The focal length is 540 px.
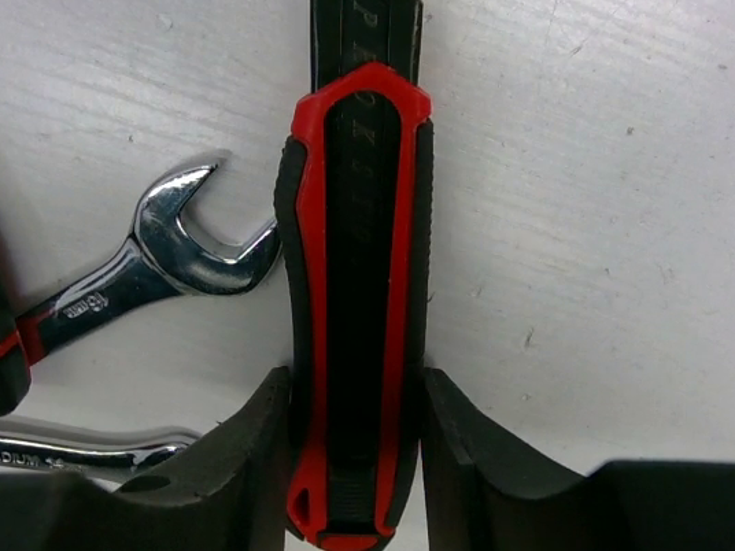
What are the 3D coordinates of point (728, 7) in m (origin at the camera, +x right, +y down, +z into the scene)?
(0.071, -0.053, 0.108)

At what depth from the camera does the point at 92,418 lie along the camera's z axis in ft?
0.51

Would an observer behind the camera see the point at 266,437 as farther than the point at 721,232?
No

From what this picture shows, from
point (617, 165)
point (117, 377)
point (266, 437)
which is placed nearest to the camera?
point (266, 437)

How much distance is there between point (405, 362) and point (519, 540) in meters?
0.08

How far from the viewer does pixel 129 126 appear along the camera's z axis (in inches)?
4.67

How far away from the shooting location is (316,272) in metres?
0.12

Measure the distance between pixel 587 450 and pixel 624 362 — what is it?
3.3 cm

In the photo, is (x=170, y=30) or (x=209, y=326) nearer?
(x=170, y=30)

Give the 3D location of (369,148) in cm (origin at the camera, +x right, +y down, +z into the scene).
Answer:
(0.0, -2.5, 11.0)

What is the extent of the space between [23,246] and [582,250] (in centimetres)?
13.7

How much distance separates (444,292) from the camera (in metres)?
0.14

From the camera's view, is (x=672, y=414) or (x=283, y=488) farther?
(x=672, y=414)

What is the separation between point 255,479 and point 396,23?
0.279 feet

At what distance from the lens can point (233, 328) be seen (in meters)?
0.14

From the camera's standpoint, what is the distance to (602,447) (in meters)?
0.16

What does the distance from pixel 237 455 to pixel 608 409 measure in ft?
0.37

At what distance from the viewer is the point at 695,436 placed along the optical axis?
15.8 cm

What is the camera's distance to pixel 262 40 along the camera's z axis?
11.1 cm

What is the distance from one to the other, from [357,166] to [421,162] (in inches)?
0.52

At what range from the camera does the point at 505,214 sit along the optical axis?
127 mm

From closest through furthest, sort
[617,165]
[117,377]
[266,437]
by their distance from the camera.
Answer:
[266,437] < [617,165] < [117,377]

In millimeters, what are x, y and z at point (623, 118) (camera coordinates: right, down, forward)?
(55, -34, 118)
